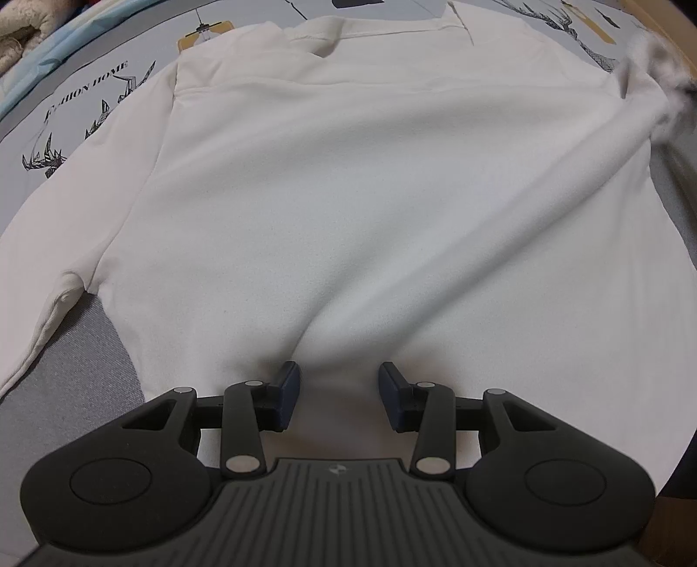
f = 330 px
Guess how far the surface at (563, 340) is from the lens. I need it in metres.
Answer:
0.144
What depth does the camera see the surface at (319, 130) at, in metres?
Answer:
0.176
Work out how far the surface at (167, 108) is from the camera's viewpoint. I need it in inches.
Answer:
7.4
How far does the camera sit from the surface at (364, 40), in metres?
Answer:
0.203
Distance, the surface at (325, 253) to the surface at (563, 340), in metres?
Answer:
0.136
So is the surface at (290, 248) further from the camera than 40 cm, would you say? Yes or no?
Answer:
no
